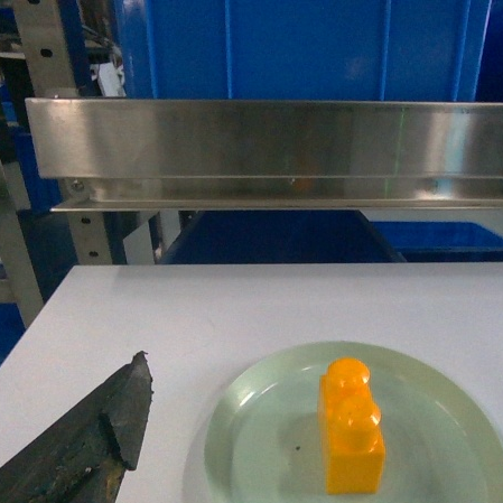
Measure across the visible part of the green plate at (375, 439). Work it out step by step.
Real span ≈ 18.1 cm
Opposite edges: (205, 439), (497, 439)
Span in pixels = 497 − 205 = 292 px
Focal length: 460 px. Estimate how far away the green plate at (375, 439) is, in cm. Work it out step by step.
Depth = focal length × real span ÷ span in pixels = 460 × 18.1 ÷ 292 = 28.5 cm
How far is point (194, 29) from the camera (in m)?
0.381
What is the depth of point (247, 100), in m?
0.390
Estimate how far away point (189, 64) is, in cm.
39.4
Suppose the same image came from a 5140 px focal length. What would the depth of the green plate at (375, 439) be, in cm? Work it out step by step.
Depth = focal length × real span ÷ span in pixels = 5140 × 18.1 ÷ 292 = 318.6 cm
